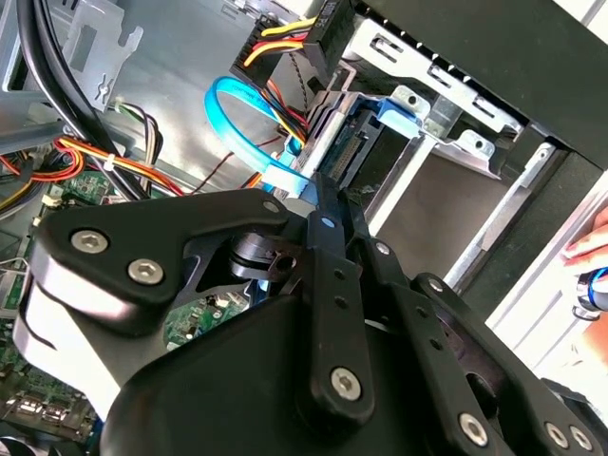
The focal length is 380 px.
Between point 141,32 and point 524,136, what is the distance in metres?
0.215

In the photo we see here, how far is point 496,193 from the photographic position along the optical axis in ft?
0.581

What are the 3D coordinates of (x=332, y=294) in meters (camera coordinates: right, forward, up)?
(0.007, 0.085, -0.016)

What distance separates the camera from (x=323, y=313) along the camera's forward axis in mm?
78

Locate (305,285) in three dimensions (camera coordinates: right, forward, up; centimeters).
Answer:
(0.1, 9.1, -1.4)

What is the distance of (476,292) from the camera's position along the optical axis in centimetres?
16.6

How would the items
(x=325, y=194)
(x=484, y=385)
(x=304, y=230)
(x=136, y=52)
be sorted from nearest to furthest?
(x=484, y=385), (x=304, y=230), (x=325, y=194), (x=136, y=52)

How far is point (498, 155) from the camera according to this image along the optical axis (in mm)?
158

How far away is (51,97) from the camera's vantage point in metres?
0.179

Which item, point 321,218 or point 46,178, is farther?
point 46,178

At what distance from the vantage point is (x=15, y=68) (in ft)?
0.617

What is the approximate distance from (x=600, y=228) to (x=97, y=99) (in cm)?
42.6

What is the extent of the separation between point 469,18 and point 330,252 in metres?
0.097

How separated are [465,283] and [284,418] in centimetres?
13.1

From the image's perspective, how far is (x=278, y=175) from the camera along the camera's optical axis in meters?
0.150

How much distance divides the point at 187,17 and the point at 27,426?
35.0cm

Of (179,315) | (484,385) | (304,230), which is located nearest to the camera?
(484,385)

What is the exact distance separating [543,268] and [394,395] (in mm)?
371

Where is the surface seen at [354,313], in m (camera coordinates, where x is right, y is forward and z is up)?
(0.011, 0.082, -0.019)

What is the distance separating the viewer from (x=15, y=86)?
199 mm

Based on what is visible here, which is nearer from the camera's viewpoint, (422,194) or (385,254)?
(385,254)

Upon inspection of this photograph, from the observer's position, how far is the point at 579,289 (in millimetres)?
363

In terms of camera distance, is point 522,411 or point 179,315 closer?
point 522,411
